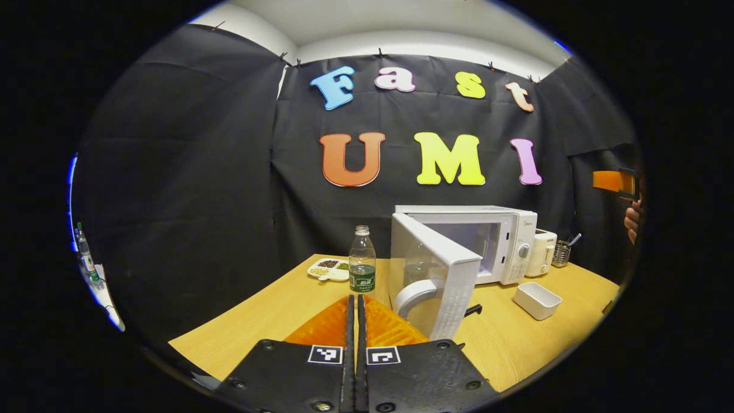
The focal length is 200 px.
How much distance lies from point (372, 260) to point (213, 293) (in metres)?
0.678

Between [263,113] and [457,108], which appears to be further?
[457,108]

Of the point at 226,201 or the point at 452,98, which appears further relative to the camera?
the point at 452,98

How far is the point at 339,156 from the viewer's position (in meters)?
0.844

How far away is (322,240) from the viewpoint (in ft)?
2.784

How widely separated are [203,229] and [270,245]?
32.5 cm

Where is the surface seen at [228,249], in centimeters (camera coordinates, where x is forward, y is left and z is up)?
(59.5, 53.8, -18.9)

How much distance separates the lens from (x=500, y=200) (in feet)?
2.472

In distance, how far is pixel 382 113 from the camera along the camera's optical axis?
84.6 cm

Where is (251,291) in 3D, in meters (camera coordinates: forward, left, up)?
(0.657, 0.503, -0.419)

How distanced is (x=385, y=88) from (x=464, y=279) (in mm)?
1044

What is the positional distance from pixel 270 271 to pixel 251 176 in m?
0.487

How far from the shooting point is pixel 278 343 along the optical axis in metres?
0.060

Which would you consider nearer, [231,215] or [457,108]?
[231,215]

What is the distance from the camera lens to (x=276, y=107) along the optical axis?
2.600ft

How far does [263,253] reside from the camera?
73.4cm

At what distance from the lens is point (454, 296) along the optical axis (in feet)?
0.414
